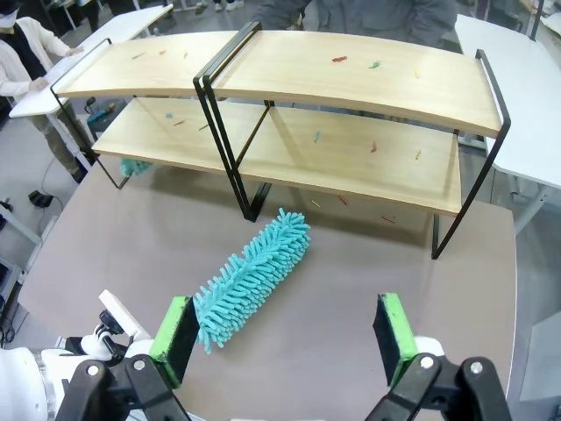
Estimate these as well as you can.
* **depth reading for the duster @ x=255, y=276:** 19.6 in.
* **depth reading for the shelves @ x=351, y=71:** 15.6 in.
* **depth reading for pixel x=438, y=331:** 20.2 in.
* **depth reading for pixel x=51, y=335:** 53.4 in.
